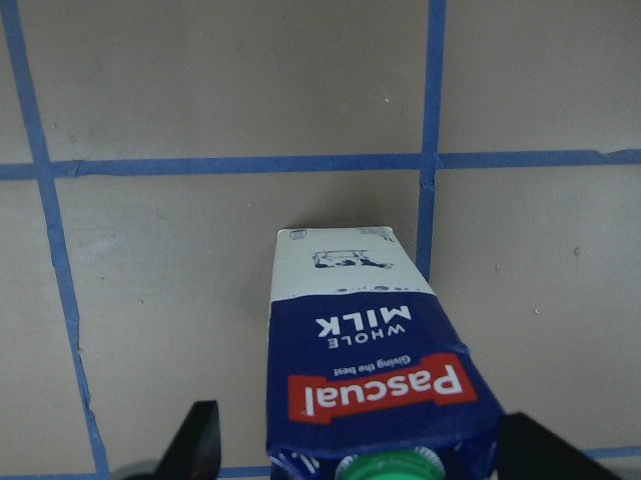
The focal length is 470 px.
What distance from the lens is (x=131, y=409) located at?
1.122 feet

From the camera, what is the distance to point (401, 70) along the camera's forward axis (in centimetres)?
27.4

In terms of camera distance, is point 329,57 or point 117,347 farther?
point 117,347

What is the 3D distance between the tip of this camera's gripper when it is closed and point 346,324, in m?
0.03

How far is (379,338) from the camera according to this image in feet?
0.56

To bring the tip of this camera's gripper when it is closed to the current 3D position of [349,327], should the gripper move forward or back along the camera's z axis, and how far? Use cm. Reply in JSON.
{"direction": "forward", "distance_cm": 1.9}

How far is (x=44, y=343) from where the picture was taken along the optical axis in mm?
322

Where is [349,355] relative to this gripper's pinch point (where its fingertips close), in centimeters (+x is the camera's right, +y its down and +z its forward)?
(-0.2, -1.7, 0.5)

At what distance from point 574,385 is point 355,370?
27.2 cm

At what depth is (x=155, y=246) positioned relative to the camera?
302 mm

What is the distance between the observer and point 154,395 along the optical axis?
339 millimetres

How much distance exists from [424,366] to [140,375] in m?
0.25

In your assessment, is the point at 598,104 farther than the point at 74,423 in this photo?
No

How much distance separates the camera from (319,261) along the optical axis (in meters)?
0.24

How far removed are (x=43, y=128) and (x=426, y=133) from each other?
0.753 feet

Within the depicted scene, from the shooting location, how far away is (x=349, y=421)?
140mm

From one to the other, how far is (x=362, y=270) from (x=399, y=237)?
9.5 cm

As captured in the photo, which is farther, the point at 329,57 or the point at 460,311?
the point at 460,311

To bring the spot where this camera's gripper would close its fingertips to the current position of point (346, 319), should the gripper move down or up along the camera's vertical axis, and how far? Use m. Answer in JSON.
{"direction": "up", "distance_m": 0.026}

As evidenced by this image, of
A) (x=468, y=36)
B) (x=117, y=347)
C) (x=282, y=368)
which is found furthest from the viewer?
(x=117, y=347)

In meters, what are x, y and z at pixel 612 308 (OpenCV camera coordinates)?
(0.207, 0.049, 0.331)

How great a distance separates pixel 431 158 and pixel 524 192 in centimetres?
6.6

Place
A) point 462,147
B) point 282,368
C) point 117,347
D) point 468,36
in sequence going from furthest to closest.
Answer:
point 117,347 > point 462,147 > point 468,36 > point 282,368

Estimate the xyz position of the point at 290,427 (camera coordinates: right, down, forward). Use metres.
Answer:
(-0.009, 0.056, 0.139)

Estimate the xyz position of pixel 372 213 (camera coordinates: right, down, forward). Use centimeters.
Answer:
(3.2, -1.7, 30.2)

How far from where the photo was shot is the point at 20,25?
0.26m

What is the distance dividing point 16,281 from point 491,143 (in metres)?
0.32
